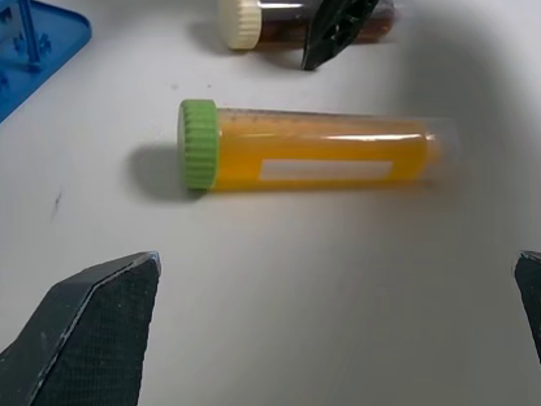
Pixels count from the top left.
Query: How far does pixel x=340, y=21 sit from pixel x=69, y=314 (centimeters)?
Result: 22.8
Query: I'm trying to figure out if pixel x=340, y=21 or pixel x=310, y=132 is closer to the camera. Which?
Result: pixel x=310, y=132
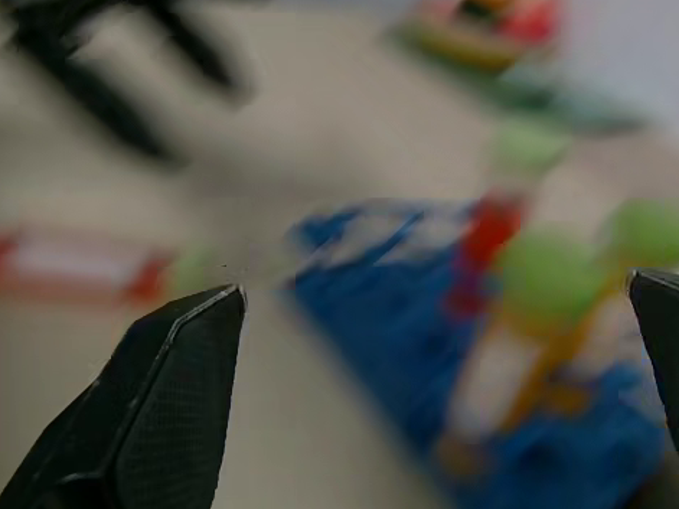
Query: How far does pixel x=152, y=381 sit from pixel x=551, y=417 (centimeters)?
Result: 18.5
Query: I'm trying to figure out if pixel x=152, y=381 or pixel x=454, y=18 is closer to the camera. Which?
Result: pixel x=152, y=381
